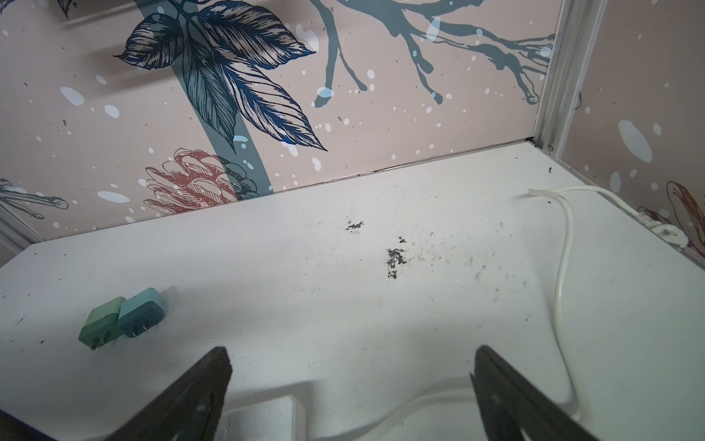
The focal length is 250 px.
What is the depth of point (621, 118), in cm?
34.6
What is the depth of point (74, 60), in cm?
42.1
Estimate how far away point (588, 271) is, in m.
0.26
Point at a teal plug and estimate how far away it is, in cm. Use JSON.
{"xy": [140, 309], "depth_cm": 31.1}
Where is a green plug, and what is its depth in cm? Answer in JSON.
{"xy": [99, 331], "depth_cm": 30.7}
